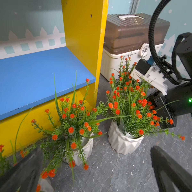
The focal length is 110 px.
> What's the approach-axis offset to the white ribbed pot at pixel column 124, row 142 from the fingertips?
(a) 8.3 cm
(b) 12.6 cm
b
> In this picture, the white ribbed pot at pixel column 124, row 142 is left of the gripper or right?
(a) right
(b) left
a
